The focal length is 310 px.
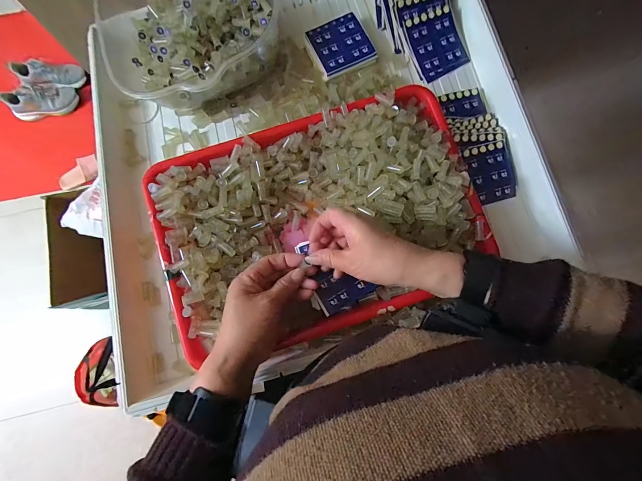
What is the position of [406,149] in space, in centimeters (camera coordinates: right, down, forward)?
(10.5, -11.2, 38.5)

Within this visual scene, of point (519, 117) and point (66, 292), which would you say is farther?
point (66, 292)

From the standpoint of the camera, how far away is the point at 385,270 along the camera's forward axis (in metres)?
0.299

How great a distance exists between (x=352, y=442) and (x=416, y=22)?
52.7cm

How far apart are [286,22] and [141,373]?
0.542 m

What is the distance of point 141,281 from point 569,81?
28.45 inches

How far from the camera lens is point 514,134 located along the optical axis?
17.14 inches

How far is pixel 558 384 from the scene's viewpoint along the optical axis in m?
0.177

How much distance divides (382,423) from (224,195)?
31.1cm

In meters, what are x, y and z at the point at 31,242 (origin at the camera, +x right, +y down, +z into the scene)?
(-1.386, 0.012, 1.499)

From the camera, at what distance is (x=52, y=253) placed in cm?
99.0

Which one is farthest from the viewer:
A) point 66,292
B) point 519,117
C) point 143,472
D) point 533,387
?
point 66,292

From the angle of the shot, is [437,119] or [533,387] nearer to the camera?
[533,387]

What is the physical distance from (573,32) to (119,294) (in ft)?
2.414

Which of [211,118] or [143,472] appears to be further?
[211,118]

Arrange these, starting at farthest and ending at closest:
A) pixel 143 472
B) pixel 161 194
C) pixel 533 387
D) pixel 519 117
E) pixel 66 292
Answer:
1. pixel 66 292
2. pixel 519 117
3. pixel 161 194
4. pixel 143 472
5. pixel 533 387

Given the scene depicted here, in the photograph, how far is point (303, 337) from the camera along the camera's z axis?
1.184ft

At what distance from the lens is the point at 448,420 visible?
16.7cm

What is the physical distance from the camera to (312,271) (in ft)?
1.178

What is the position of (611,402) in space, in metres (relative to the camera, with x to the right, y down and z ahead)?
(0.157, 0.087, 0.169)

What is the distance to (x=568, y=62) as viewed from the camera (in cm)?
50.3

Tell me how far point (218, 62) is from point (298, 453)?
42.2cm

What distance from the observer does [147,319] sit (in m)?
0.401
